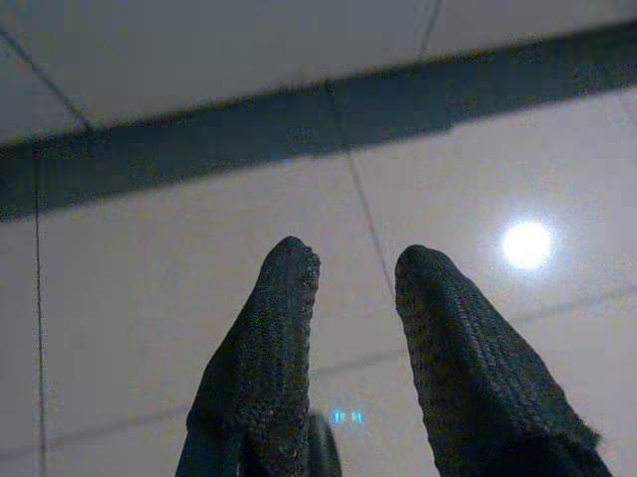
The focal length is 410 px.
depth reading for the spot at pixel (384,250) (cm):
67.1
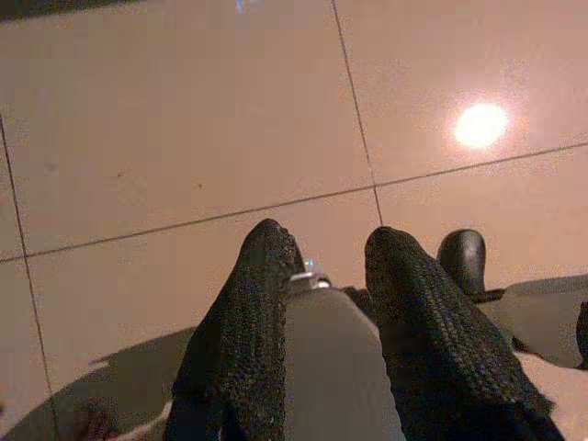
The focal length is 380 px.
depth reading for the spot at pixel (337,197) (cm):
61.2
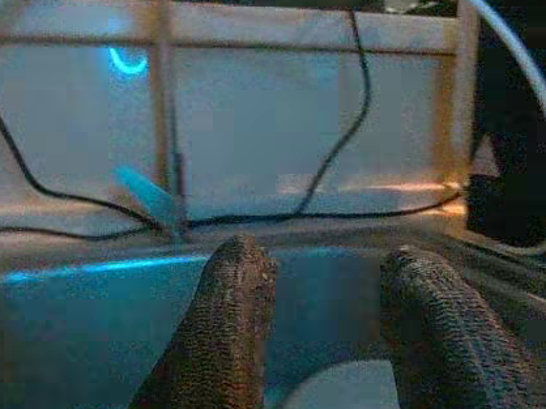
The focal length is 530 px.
depth reading for the spot at pixel (209,211) (cm):
55.1
